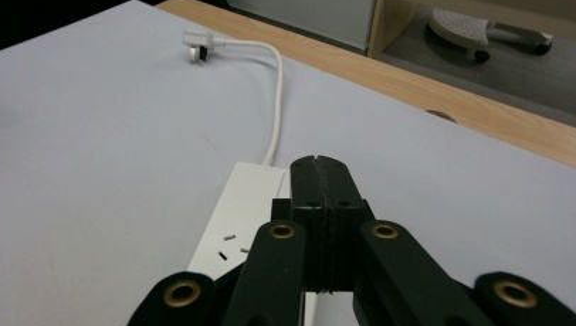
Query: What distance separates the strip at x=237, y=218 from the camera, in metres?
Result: 0.223 m
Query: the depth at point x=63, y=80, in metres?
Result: 0.388 m
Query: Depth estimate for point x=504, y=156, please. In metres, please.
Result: 0.291 m
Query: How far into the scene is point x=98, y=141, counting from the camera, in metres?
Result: 0.313 m
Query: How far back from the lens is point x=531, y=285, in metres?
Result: 0.056 m
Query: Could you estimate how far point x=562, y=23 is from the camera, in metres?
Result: 1.029 m
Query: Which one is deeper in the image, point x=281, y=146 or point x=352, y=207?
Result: point x=281, y=146
